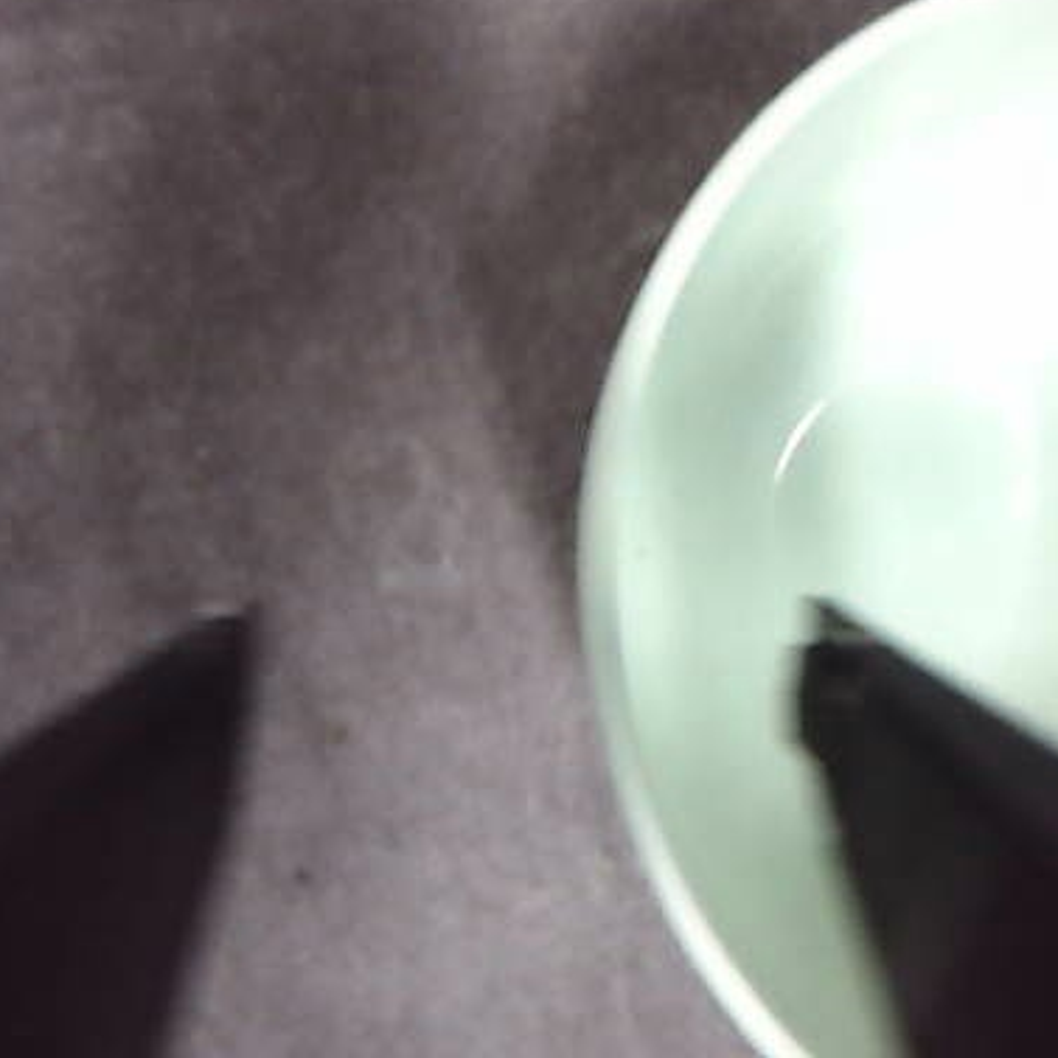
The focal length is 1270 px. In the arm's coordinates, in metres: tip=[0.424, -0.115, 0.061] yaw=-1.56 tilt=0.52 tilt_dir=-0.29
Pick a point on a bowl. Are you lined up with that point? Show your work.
Bowl: at (1014, 442)
Where the gripper would land: (469, 623)
Error right in the image ≈ 0.082 m
Error up in the image ≈ 0.026 m
Image right, in the arm's axes = (cos(yaw), sin(yaw)) = (cos(-1.56), sin(-1.56)) = (0.011, -1.000)
Image up, in the arm's axes = (-sin(yaw), cos(yaw)) = (1.000, 0.011)
Move = error right · image right + error up · image up = 0.082 · (0.011, -1.000) + 0.026 · (1.000, 0.011) = (0.027, -0.082) m
Target = tip + move = (0.424, -0.115) + (0.027, -0.082) = (0.451, -0.197) m
Distance to move = √(0.027² + (-0.082)²) = 0.086 m
Lined up (within 0.02 m)? 0.086 ≥ 0.02, so no
